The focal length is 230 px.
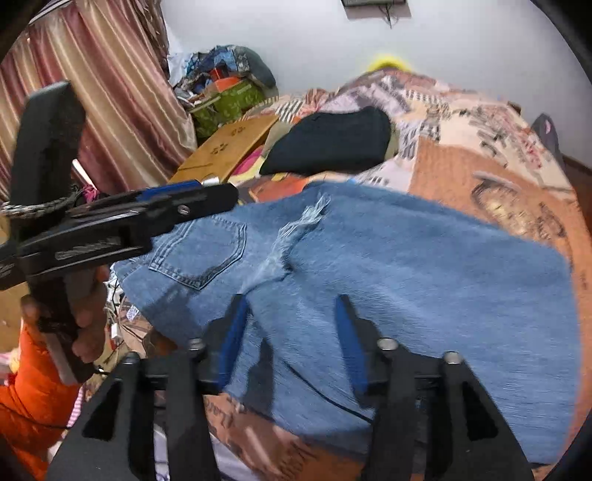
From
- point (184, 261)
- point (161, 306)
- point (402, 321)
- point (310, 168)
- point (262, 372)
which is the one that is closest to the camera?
point (402, 321)

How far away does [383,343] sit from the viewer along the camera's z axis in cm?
7.4

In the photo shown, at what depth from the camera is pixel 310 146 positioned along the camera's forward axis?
40.1 centimetres

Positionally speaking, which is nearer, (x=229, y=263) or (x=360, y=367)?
(x=360, y=367)

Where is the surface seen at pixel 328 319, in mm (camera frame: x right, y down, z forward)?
(23, 45, 130)

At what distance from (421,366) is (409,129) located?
0.47 meters

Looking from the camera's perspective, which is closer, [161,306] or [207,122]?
[161,306]

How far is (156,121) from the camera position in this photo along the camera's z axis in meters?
1.32

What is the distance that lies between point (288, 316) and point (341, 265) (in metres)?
0.05

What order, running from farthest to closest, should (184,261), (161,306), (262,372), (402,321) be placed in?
(184,261)
(161,306)
(262,372)
(402,321)

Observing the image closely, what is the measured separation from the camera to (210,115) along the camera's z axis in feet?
4.75

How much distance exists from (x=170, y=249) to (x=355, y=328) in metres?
0.27

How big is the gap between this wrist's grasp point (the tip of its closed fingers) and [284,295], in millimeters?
25

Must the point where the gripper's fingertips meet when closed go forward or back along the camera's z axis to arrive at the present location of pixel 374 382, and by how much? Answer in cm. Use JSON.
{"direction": "back", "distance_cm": 7.0}

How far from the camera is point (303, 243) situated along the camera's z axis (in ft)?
0.56

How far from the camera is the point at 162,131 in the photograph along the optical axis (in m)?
1.38

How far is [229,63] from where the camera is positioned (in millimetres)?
1215

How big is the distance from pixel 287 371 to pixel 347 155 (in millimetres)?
336

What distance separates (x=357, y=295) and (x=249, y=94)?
5.917ft

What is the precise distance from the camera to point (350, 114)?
1.438 feet

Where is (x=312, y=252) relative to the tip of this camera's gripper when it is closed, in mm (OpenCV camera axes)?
(16, -31, 33)

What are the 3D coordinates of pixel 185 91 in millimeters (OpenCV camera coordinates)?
(-851, -1261, 1414)

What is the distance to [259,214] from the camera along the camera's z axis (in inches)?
11.16

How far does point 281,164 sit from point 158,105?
1.59 m

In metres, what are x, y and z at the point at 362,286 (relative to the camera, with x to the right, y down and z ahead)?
(0.044, 0.025, 0.130)

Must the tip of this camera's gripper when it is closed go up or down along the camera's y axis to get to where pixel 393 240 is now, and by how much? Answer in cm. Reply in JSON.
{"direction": "up", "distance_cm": 4.0}
